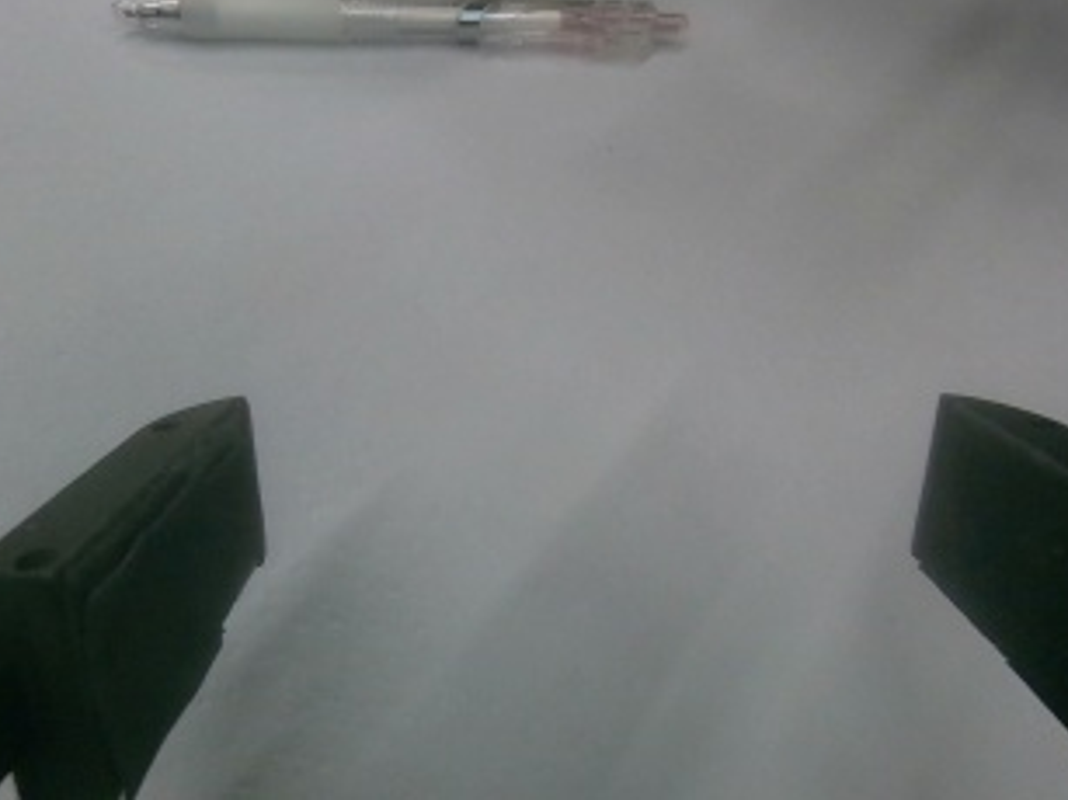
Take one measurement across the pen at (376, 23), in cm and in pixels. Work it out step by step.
Actual span ≈ 15.2 cm
Edges: (123, 19), (683, 29)
Apparent span = √((683 - 123)² + (29 - 19)²) = 560 px
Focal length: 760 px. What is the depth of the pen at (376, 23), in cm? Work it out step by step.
Distance = focal length · actual span / apparent span = 760 · 15.2 / 560 = 20.6 cm
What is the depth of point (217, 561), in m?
0.079
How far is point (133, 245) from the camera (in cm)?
15.2
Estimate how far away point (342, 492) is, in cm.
13.0
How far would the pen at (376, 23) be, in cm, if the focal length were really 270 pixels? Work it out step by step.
Distance = focal length · actual span / apparent span = 270 · 15.2 / 560 = 7.3 cm
